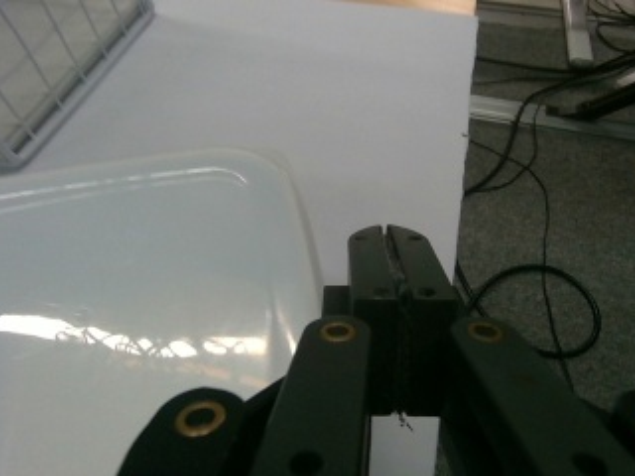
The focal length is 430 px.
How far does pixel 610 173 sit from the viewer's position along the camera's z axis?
0.964 metres

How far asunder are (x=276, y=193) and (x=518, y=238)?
79.6cm

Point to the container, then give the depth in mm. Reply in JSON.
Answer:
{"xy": [118, 298], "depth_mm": 196}

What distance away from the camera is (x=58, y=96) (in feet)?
0.837

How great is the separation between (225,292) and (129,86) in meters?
0.160

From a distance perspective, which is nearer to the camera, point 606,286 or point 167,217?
point 167,217

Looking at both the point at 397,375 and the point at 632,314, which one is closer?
the point at 397,375

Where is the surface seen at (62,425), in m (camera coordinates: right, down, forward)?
(-0.096, 0.071, 0.169)

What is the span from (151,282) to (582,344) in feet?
2.633

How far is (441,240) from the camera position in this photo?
20.5 cm

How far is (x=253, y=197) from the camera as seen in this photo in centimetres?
22.4

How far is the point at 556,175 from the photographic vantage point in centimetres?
96.9

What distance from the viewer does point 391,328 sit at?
79 mm

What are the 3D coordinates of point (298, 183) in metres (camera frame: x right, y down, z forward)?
(-0.009, -0.029, 0.228)

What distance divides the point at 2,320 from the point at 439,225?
0.199m

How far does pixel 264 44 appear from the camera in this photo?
293 mm

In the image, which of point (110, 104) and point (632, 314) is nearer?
point (110, 104)

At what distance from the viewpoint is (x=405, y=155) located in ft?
0.773
